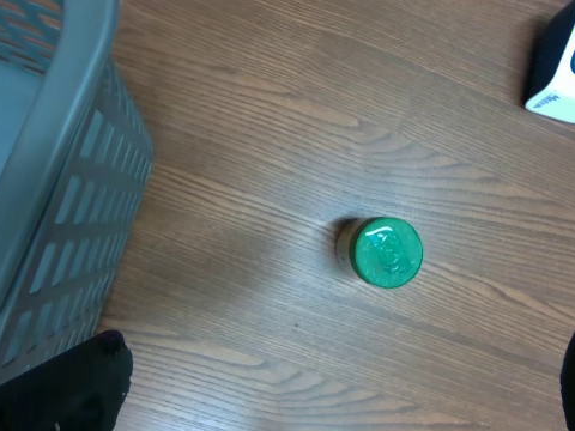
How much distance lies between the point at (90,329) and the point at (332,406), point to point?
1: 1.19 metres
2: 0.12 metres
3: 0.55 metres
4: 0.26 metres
4
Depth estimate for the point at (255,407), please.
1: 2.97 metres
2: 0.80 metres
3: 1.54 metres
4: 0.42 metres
4
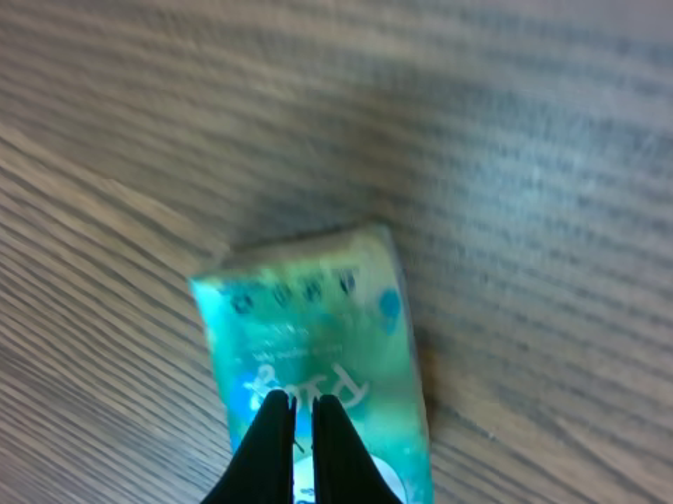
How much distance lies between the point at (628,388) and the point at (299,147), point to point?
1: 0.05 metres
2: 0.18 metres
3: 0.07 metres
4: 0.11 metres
4
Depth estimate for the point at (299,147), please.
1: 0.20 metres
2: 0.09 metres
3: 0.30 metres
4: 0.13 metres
4
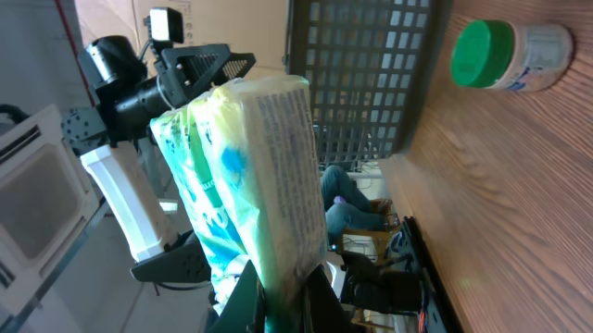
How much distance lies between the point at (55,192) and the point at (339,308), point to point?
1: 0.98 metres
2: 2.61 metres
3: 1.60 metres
2
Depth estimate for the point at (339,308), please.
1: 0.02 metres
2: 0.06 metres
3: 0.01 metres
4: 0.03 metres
2
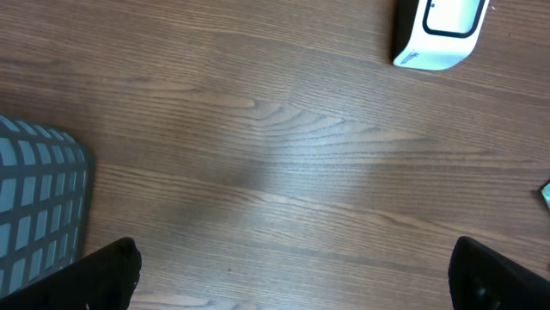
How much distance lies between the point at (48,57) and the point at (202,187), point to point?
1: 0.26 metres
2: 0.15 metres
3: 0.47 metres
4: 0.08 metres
1
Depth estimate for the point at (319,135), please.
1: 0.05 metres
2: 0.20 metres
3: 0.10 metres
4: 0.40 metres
4
